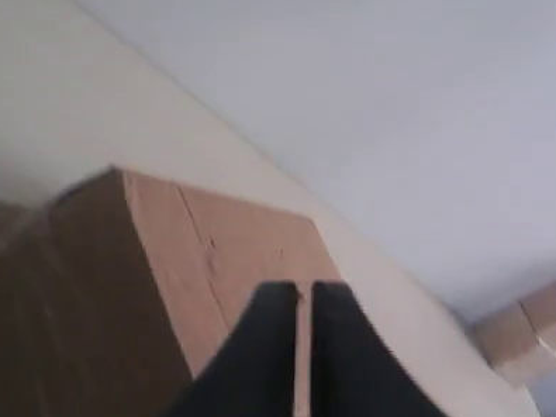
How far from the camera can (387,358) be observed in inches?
3.63

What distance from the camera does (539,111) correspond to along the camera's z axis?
2.576 feet

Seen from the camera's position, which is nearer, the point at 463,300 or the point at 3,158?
the point at 3,158

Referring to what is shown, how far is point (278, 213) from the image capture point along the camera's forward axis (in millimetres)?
440

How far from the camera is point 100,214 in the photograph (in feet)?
1.031

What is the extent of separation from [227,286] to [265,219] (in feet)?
0.291

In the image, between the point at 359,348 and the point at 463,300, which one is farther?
the point at 463,300

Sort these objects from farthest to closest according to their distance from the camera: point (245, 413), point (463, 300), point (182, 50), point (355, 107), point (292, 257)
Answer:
point (463, 300) > point (355, 107) > point (182, 50) > point (292, 257) > point (245, 413)

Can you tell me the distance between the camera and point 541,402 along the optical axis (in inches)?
47.89

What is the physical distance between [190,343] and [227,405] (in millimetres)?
214

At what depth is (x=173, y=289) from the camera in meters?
0.302

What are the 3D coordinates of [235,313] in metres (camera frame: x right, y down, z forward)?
(-0.020, 0.049, 0.331)

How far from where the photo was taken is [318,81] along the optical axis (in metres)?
0.728

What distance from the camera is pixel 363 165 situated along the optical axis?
0.819 meters

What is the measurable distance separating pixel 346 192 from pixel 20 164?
473 mm

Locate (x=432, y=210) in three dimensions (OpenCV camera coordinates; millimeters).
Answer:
(198, 3, 883)

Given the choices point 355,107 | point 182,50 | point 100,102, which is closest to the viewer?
point 100,102

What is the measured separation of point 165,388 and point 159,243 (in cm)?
6.3

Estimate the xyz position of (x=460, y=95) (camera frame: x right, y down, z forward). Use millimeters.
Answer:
(204, -126, 757)

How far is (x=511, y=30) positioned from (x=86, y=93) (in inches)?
17.12

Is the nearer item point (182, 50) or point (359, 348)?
point (359, 348)

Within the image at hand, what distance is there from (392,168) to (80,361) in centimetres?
57.7

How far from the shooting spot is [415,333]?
84.5 centimetres
